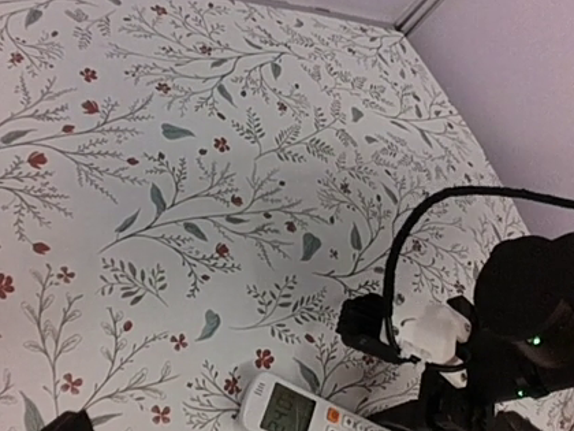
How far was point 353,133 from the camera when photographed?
1.811 feet

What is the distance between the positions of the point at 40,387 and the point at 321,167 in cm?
34.4

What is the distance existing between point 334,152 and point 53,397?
1.232 ft

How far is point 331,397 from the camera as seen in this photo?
35.8 cm

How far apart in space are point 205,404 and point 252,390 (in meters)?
0.034

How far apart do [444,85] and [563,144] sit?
10.10 inches

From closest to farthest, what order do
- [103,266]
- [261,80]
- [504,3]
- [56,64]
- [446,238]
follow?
[103,266] → [56,64] → [261,80] → [446,238] → [504,3]

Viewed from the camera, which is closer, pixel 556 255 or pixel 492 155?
pixel 556 255

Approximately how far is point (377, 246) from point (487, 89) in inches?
18.57

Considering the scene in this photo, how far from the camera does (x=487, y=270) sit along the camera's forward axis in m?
0.241

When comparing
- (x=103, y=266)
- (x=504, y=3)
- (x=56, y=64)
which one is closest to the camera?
(x=103, y=266)

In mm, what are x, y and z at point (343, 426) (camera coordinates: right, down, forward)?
(43, 159, 327)

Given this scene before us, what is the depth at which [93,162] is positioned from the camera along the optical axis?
35.0 cm

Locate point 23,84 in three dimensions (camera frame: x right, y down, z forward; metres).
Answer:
(-0.226, -0.112, 0.347)

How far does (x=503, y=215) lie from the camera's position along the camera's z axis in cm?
66.5

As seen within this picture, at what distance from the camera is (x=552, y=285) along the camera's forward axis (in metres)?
0.206

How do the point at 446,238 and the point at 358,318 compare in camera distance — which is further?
the point at 446,238

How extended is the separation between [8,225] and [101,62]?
0.191 meters

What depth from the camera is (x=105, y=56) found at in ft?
1.344

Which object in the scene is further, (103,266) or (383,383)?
(383,383)

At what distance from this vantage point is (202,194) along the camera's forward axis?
392 mm

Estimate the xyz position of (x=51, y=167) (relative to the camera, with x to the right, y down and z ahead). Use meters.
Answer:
(-0.182, -0.036, 0.328)

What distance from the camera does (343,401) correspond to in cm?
36.2
